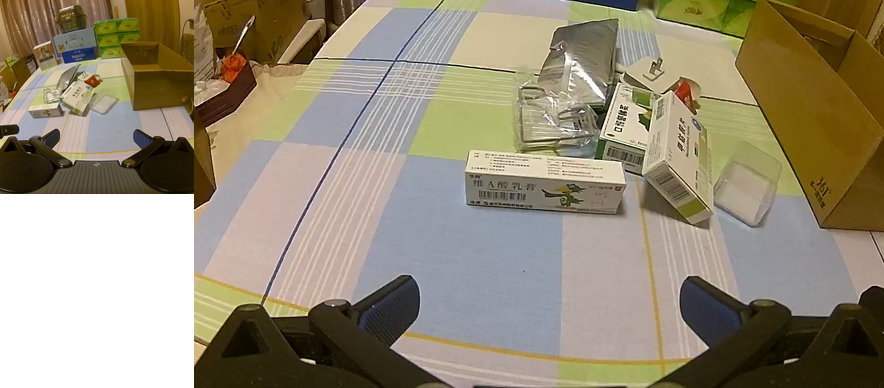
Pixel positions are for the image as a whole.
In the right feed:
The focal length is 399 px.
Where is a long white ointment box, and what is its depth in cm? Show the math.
Location: (546, 189)
Edge pixels: (464, 177), (626, 188)
Size in the image = √((626 − 464)² + (188 − 177)²) = 162 px
Physical size ≈ 12.5 cm
Depth = focal length × physical size ÷ size in the image = 399 × 12.5 ÷ 162 = 30.8 cm
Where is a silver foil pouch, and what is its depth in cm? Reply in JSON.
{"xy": [581, 64], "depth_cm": 42.4}
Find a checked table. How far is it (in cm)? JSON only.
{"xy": [303, 184], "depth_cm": 30.9}
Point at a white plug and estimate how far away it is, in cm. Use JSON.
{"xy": [647, 69], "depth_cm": 45.2}
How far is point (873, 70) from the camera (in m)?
0.45
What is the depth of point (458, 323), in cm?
24.8
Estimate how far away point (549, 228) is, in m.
0.31
